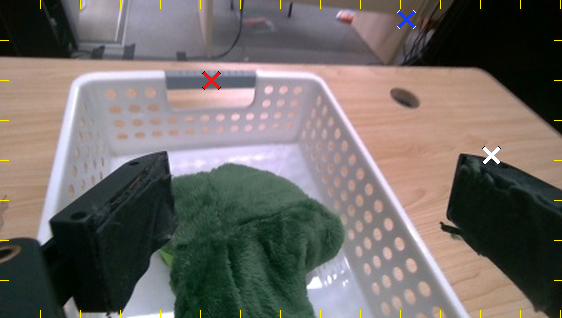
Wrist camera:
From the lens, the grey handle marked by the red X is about 0.250 meters away.
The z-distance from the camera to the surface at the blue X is 1.769 meters.
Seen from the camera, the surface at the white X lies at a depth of 0.401 meters.
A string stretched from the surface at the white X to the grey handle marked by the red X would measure 0.391 meters.
